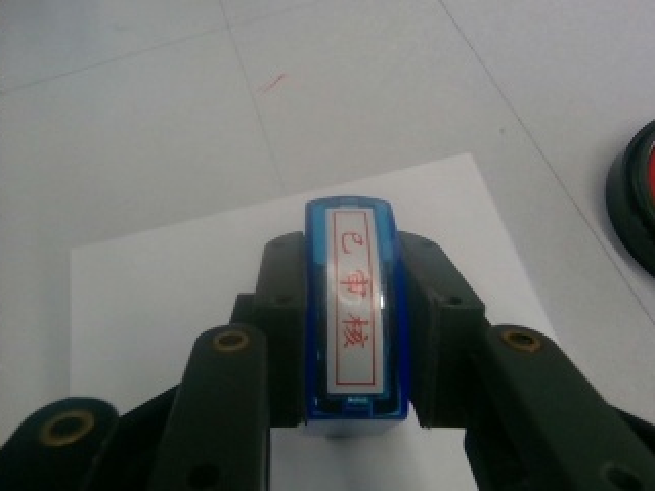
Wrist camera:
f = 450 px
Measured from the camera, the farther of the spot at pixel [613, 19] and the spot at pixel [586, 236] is the spot at pixel [613, 19].
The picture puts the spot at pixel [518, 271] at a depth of 14.4 centimetres.
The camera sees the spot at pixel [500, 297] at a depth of 14.0 centimetres.
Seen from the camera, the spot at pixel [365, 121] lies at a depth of 17.1 centimetres.
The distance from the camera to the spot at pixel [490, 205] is 15.4 centimetres.
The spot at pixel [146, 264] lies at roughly 15.1 centimetres from the camera.
